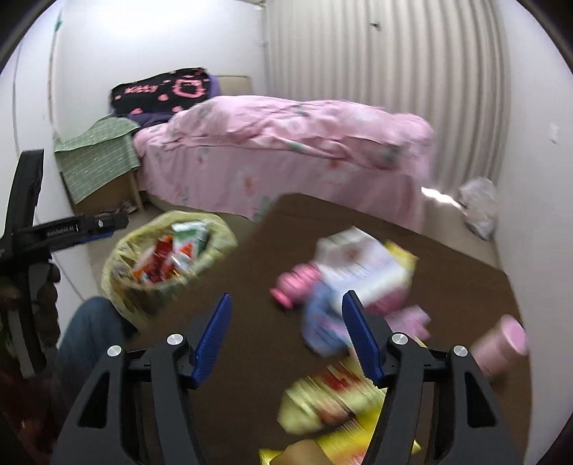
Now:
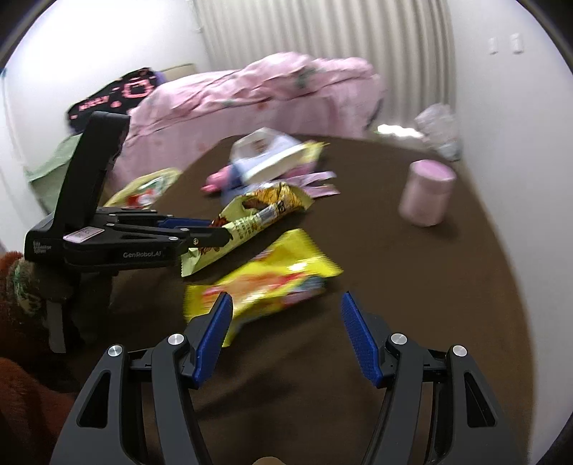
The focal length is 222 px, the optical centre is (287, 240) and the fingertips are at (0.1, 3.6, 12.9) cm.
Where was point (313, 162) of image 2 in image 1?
[408, 288]
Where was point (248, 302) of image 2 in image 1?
out of view
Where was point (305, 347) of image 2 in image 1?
out of view
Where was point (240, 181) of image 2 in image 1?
[329, 304]
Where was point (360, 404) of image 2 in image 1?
out of view
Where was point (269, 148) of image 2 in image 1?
[362, 258]
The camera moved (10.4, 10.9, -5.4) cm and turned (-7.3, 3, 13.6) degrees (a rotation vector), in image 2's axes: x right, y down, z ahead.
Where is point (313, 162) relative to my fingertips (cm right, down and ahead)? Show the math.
Match in image 1: (408, 288)
Lens distortion: too large to triangulate
Depth by eye ≈ 31.9 cm
Right of the camera ≈ 4.1 cm
Down from the camera ≈ -11.8 cm
Offset = (right, down, depth) - fingertips = (4.1, -11.8, 31.9) - (0.1, 3.6, 12.9) = (4.0, -15.4, 19.0) cm
Between the fingers? no
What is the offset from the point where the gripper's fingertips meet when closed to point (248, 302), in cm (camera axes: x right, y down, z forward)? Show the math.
Match in image 1: out of view, so can't triangulate
Depth by eye ≈ 15.1 cm
Right of the camera ≈ -2.7 cm
Down from the camera ≈ 4.4 cm
Offset = (right, down, depth) - fingertips = (-2.7, 4.4, 15.1) - (0.1, 3.6, 12.9) = (-2.8, 0.8, 2.2) cm
Between the fingers? no
